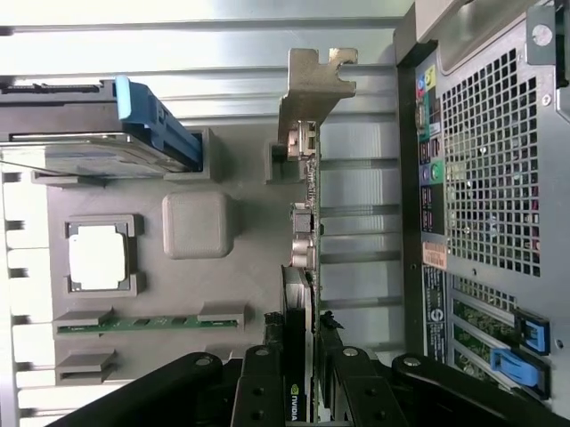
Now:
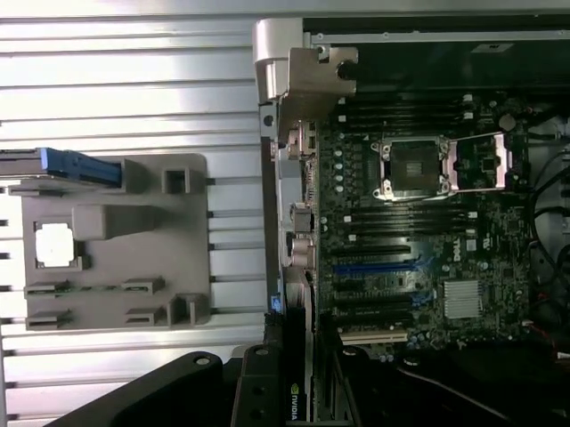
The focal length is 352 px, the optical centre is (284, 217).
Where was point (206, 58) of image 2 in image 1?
out of view
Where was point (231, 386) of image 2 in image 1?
on the gripper
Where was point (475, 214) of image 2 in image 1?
out of view
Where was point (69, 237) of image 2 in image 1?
[120, 246]
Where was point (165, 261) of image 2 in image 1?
[255, 281]
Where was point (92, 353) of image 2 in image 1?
hidden
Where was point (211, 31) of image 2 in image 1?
out of view
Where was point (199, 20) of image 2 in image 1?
out of view
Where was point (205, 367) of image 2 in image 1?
on the gripper
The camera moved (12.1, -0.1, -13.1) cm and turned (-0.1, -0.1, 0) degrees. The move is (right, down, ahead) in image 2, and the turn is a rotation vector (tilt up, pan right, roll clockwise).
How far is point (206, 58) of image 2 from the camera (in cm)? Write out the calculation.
Match in image 1: out of view, so can't triangulate
Estimated depth: about 42.3 cm
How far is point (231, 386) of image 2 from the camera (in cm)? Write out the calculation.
Match in image 1: it moves with the camera, so can't triangulate
Estimated depth: about 9.9 cm
